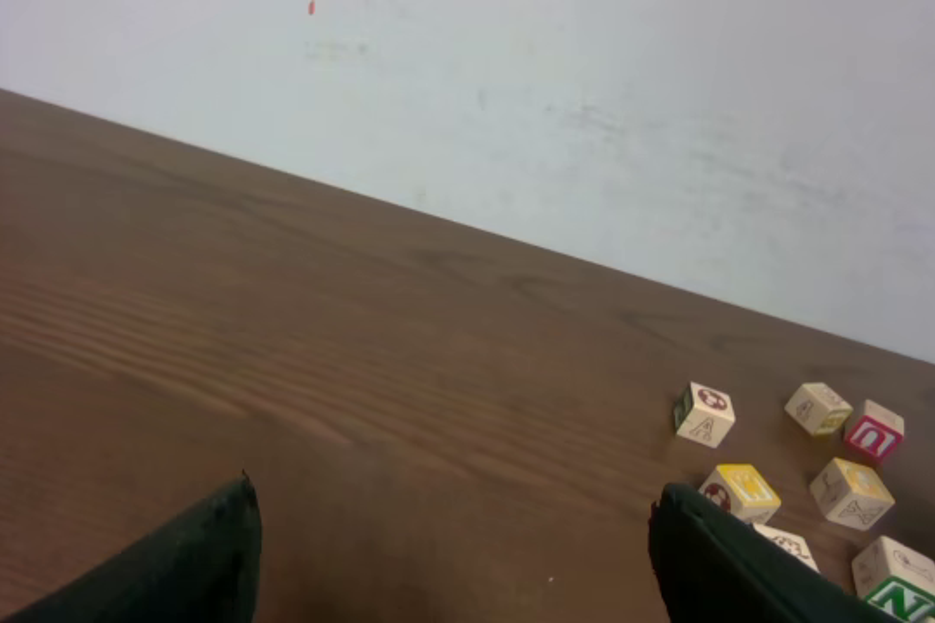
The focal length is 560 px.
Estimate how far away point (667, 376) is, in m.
0.47
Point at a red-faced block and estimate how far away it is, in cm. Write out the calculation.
Position in the image: (875, 426)
Edges: (864, 453), (885, 409)
Span in the image = √((885 − 864)² + (453 − 409)²) = 49 px
Actual span ≈ 3.8 cm
Distance = focal length × actual span / span in the image = 560 × 3.8 / 49 = 43.4 cm
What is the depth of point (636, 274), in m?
0.61
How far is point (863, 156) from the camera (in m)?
0.53
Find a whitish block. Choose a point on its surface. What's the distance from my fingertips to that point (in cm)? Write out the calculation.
Where the fingertips would meet: pixel (451, 511), depth ≈ 9.5 cm
Whitish block: pixel (852, 495), depth ≈ 35.5 cm
Ahead = object depth − fingertip depth = 35.5 − 9.5 = 26.0 cm
Right of the fingertips ≈ 25.3 cm
Down from the fingertips ≈ 8.3 cm
Total distance = √(ahead² + right² + down²) = √(26.0² + 25.3² + 8.3²) = 37.2 cm
